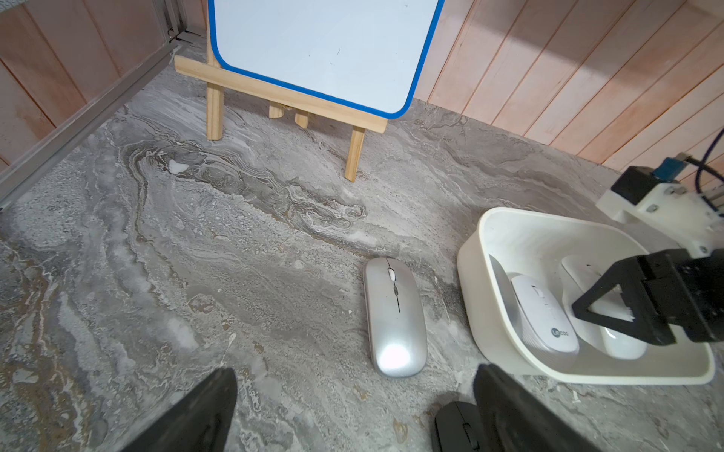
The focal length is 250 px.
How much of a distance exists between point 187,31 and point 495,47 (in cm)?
54.2

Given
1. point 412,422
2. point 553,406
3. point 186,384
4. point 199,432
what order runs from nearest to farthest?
point 199,432, point 186,384, point 412,422, point 553,406

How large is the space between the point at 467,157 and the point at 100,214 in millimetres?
482

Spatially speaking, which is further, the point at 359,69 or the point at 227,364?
the point at 359,69

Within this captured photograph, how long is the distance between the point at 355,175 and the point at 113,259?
0.847 ft

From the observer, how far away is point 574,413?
0.25 meters

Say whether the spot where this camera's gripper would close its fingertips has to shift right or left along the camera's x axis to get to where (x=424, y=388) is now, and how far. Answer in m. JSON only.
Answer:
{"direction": "right", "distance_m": 0.063}

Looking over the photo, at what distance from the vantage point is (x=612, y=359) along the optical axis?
0.26 meters

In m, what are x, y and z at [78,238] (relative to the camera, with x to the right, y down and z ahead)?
(-0.251, 0.007, 0.229)

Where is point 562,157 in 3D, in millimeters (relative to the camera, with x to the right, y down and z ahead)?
(407, -135, 499)

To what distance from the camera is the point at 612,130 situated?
1.628 feet

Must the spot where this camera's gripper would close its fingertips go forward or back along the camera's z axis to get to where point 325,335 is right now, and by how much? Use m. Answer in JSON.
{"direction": "forward", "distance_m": 0.140}

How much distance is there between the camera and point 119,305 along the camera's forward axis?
21.1 centimetres

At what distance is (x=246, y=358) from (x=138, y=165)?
23.4 cm

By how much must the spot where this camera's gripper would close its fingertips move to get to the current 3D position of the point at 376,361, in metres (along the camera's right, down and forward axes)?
(0.017, 0.055, 0.125)

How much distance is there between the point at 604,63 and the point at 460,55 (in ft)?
0.77

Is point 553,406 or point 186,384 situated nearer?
point 186,384

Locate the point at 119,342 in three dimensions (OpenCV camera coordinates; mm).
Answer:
(-185, 82, 199)

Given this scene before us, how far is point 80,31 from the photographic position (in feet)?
1.09

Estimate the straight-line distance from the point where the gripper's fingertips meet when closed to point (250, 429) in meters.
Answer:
0.15

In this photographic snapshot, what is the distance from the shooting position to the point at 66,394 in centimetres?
17.7

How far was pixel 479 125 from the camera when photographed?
19.17 inches

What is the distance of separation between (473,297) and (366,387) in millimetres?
133

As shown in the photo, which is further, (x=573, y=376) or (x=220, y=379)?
(x=573, y=376)

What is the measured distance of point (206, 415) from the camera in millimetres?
78

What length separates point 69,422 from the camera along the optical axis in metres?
0.17

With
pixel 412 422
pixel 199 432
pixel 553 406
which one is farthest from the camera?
pixel 553 406
